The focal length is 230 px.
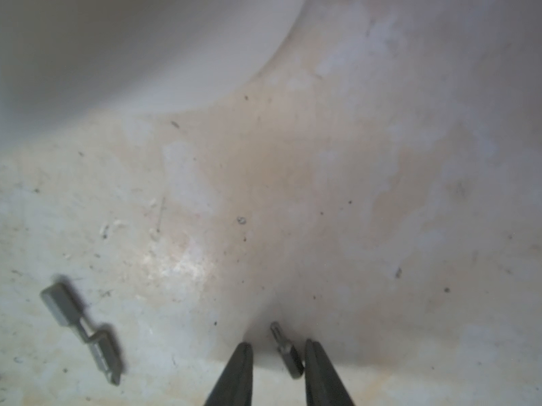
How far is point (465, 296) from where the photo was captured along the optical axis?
0.08 metres

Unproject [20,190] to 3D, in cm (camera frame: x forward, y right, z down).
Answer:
(8.1, -8.5, -0.4)

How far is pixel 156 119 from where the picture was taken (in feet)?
0.24

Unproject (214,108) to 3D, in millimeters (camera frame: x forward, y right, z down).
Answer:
(70, -17, -26)

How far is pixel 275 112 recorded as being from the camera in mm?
70

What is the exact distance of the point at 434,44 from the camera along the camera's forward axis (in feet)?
0.21

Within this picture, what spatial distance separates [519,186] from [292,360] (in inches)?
3.86

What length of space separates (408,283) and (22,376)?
16.9cm

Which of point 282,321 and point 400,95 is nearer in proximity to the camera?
point 400,95

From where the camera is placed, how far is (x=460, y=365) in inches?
3.51

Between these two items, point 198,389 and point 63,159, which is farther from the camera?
point 198,389

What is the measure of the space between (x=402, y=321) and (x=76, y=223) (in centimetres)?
12.5

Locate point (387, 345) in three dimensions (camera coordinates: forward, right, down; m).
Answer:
(0.088, 0.047, 0.054)

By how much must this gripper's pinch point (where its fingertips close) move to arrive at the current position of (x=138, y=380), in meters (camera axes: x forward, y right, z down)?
(0.007, -0.062, 0.019)

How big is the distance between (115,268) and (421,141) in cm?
11.4

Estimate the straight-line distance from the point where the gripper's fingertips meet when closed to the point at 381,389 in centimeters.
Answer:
4.9

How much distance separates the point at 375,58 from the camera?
0.213 ft

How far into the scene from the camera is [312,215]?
3.03 inches

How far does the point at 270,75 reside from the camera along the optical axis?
0.220 ft

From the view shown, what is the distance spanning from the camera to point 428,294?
82mm

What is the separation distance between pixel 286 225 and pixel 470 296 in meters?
0.07

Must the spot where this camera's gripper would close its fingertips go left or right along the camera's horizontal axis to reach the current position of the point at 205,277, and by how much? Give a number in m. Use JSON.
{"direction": "left", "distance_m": 0.029}

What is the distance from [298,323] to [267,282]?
0.80 inches

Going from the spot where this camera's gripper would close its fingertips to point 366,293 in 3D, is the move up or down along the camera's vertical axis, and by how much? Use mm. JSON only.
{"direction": "up", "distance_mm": 22}
